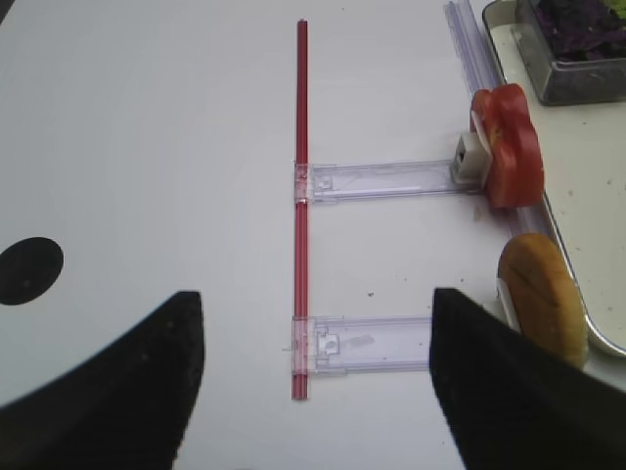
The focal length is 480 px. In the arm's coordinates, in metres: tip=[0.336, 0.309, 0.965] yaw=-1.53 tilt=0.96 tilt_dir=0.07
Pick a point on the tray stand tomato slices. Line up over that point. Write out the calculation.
Tray stand tomato slices: at (511, 158)
Going straight down, the gripper lands at: (329, 445)
Error right in the picture ≈ 0.132 m
Error up in the picture ≈ 0.169 m
Picture right, in the arm's axes = (cos(yaw), sin(yaw)) = (cos(-1.53), sin(-1.53)) = (0.041, -0.999)
Picture up, in the arm's axes = (-sin(yaw), cos(yaw)) = (0.999, 0.041)
Move = error right × picture right + error up × picture up = 0.132 × (0.041, -0.999) + 0.169 × (0.999, 0.041) = (0.174, -0.125) m
Goal = tip + move = (0.336, 0.309) + (0.174, -0.125) = (0.510, 0.184) m
Length of the move = √(0.174² + (-0.125)²) = 0.214 m
Lined up before moving (within 0.02 m)? 0.214 ≥ 0.02, so no
